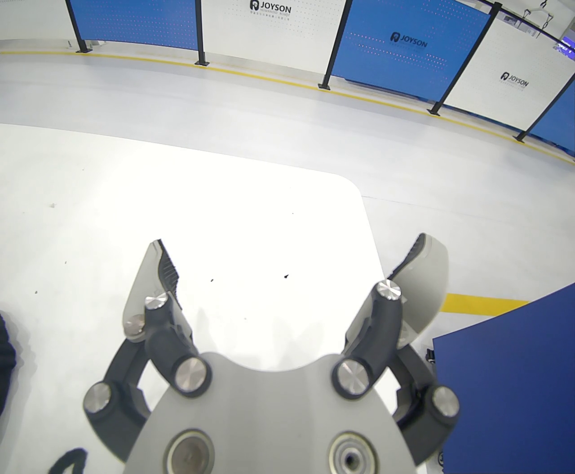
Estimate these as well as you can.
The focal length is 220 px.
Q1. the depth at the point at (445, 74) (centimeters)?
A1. 227.5 cm

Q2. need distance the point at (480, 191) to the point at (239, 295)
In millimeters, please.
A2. 2303 mm

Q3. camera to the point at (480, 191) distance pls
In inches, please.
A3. 66.3 in

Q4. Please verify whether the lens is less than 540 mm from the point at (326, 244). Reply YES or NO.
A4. YES

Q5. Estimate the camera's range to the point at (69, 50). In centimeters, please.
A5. 239.4 cm

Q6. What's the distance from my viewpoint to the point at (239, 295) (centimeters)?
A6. 25.4 cm

